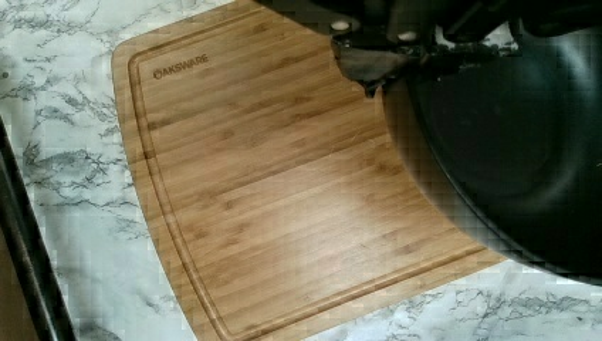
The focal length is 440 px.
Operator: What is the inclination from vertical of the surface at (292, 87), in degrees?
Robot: 89
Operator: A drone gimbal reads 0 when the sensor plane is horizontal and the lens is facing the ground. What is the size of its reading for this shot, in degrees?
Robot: 6
